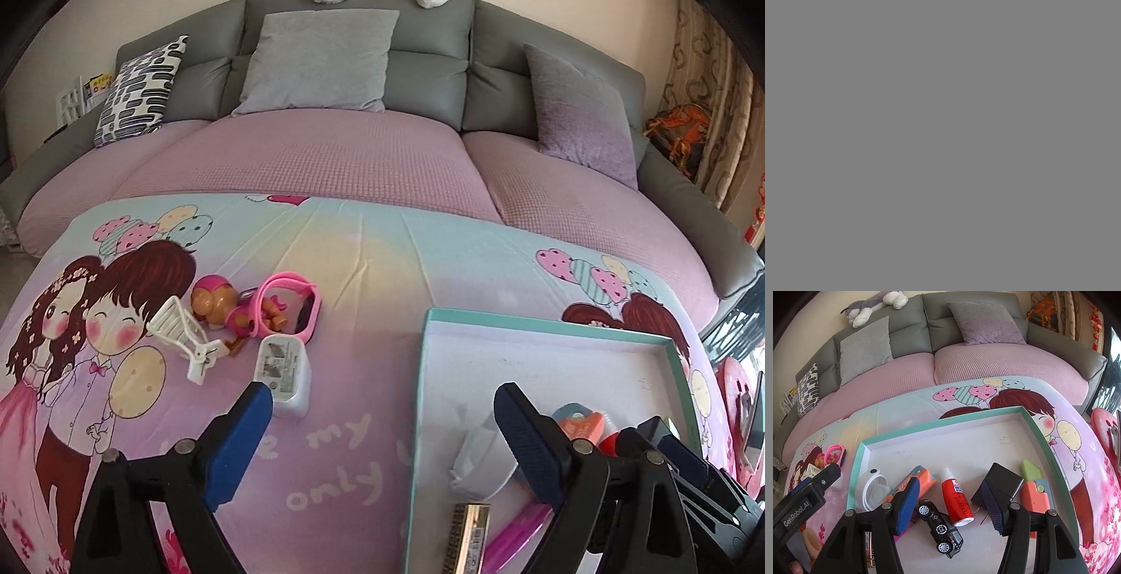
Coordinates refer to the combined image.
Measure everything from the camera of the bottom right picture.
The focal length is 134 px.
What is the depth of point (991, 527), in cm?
12.8
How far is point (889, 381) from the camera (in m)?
0.436
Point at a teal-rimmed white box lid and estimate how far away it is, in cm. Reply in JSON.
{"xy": [947, 421], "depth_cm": 20.3}
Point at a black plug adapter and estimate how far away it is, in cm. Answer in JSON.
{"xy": [999, 485], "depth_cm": 13.0}
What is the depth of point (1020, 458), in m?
0.171
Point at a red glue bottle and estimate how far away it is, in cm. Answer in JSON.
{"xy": [958, 500], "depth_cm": 12.9}
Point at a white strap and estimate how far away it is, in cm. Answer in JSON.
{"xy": [873, 487], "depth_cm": 16.8}
